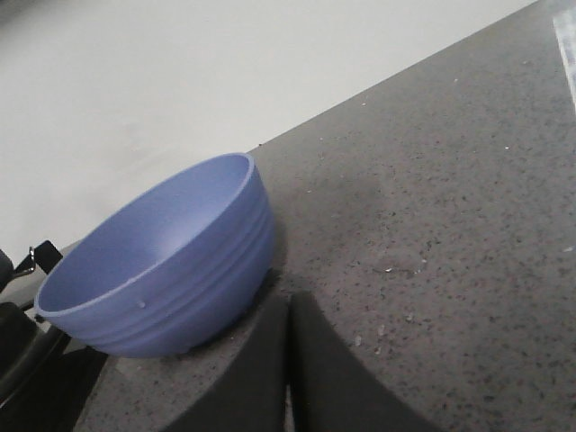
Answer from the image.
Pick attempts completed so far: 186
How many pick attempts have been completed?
186 pick attempts

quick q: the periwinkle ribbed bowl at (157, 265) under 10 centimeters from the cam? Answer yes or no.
no

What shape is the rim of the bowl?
The rim of the bowl is round.

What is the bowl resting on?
The bowl is resting on a dark speckled countertop.

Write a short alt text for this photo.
Blue bowl on a speckled countertop, tilted view

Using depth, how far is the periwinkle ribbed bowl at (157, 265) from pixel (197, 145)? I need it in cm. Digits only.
40.5

